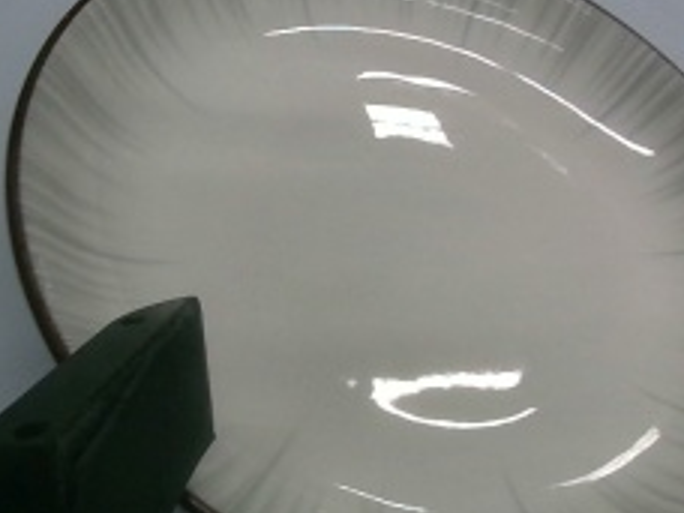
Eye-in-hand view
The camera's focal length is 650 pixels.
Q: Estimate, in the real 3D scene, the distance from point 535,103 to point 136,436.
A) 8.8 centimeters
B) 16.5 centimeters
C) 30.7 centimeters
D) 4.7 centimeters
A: B) 16.5 centimeters
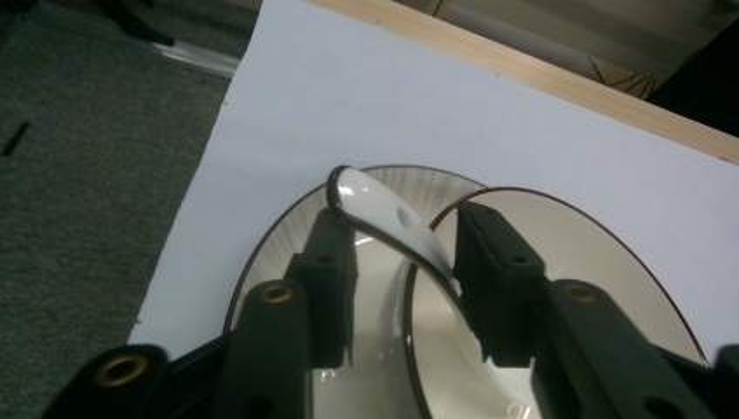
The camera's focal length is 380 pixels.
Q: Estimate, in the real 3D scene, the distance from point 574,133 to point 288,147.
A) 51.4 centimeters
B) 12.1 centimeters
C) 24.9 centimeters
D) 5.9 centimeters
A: C) 24.9 centimeters
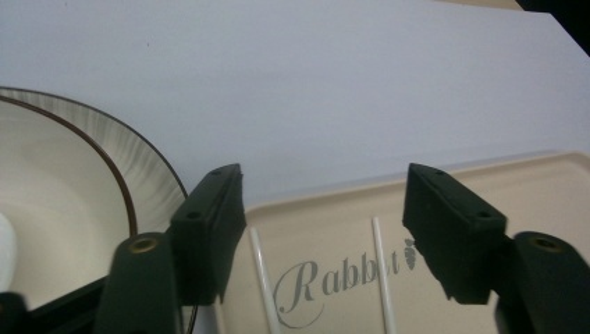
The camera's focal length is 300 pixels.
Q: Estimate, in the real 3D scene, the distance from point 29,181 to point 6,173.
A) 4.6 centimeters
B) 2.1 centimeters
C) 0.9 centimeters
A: C) 0.9 centimeters
